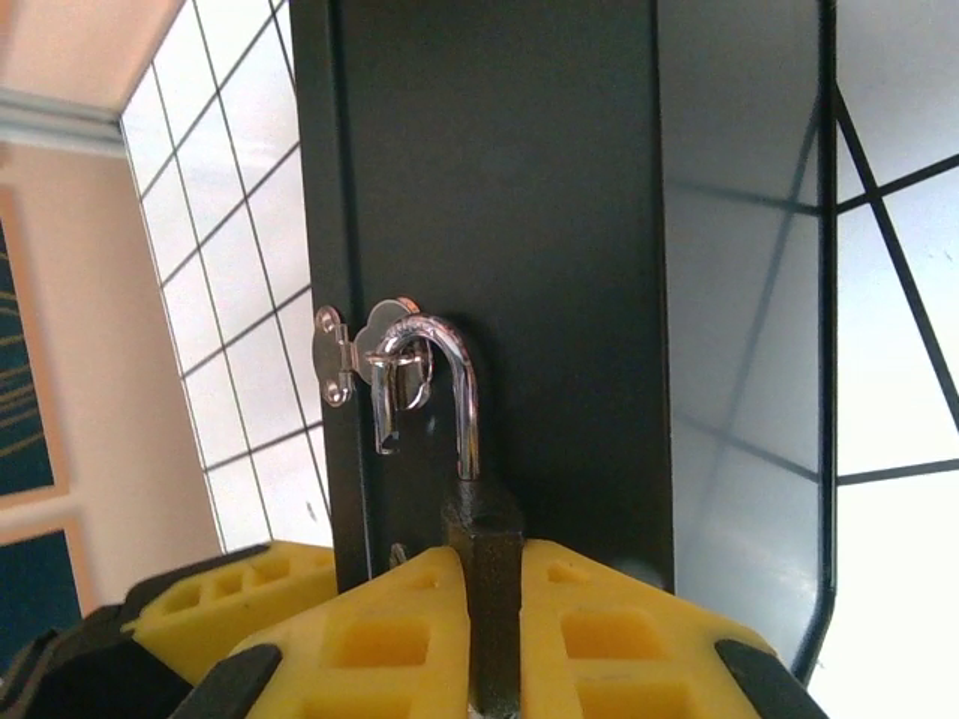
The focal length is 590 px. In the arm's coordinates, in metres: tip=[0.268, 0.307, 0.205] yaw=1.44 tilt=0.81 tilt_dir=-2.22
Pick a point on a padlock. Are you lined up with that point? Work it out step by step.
Padlock: pixel (483, 528)
Spot straight below the gripper: (814, 413)
Offset right in the image ~ 0.005 m (measured parallel to the ground, though from here the point appears left of the landing spot)
Offset up in the image ~ 0.013 m (measured parallel to the ground, though from here the point appears below the landing spot)
Image right, in the arm's axes = (cos(yaw), sin(yaw)) = (cos(1.44), sin(1.44)) = (0.130, 0.991)
Image up, in the arm's axes = (-sin(yaw), cos(yaw)) = (-0.991, 0.130)
Move = offset right * image right + offset up * image up = 0.005 * (0.130, 0.991) + 0.013 * (-0.991, 0.130) = (-0.012, 0.007) m
Goal = tip + move = (0.268, 0.307) + (-0.012, 0.007) = (0.256, 0.314) m
Distance to move = sqrt((-0.012)**2 + 0.007**2) = 0.014 m
Lined up (within 0.02 m)? 0.014 < 0.02, so yes
